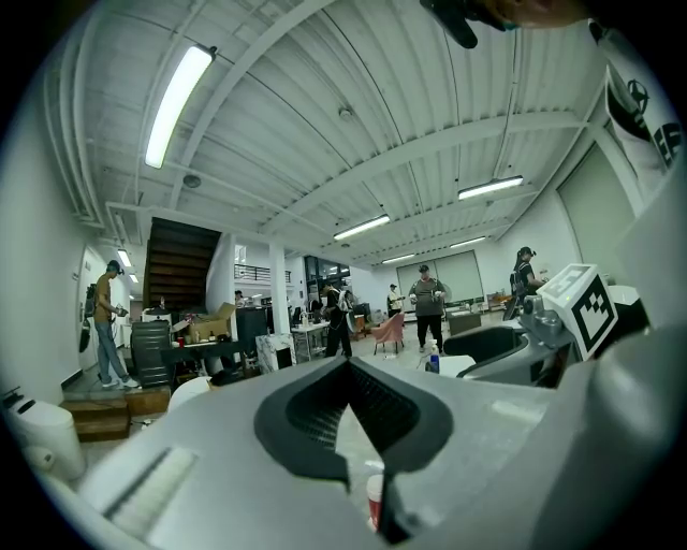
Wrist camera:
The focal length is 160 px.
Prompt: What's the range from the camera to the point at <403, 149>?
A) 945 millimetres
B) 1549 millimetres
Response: B)

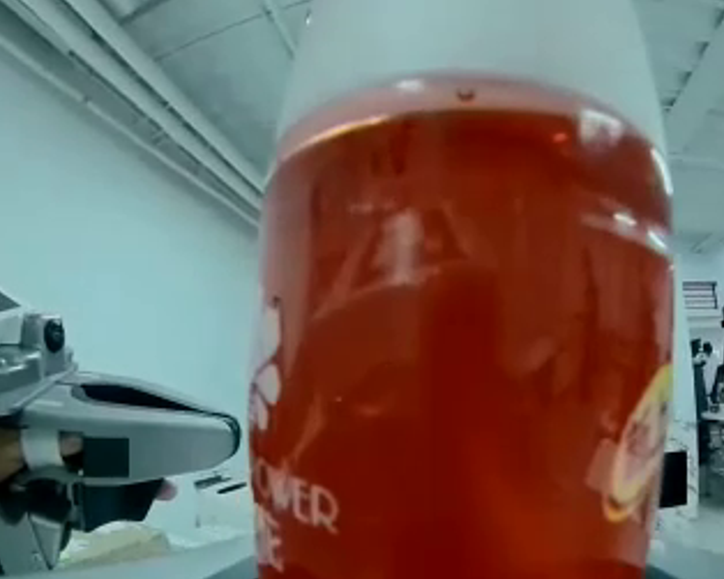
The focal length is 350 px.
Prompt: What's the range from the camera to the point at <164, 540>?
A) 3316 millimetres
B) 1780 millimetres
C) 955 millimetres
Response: C)

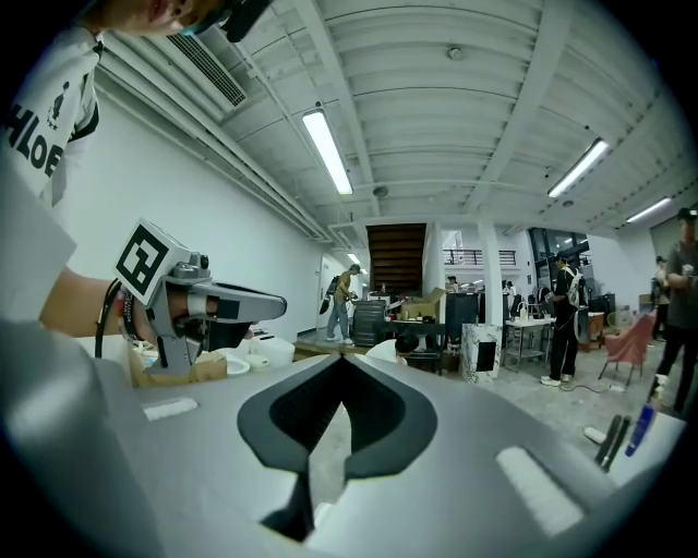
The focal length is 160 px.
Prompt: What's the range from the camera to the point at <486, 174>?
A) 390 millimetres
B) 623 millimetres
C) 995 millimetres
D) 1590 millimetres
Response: D)

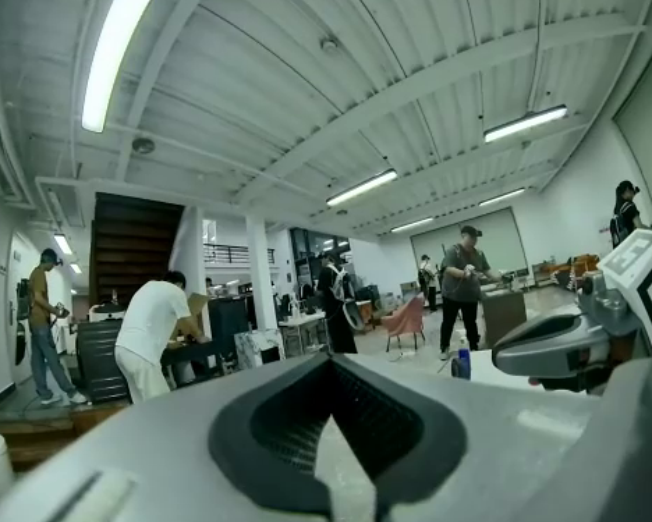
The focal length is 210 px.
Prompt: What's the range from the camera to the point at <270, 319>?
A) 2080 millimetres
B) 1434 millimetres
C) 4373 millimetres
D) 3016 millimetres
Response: D)

